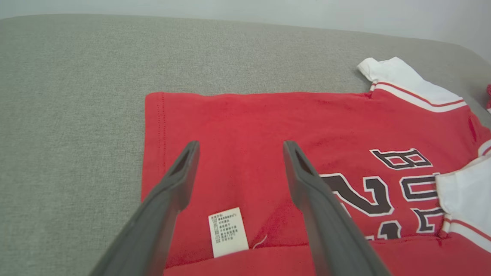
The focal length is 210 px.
As the crow flies, the white label to the red cloth is 11 centimetres.
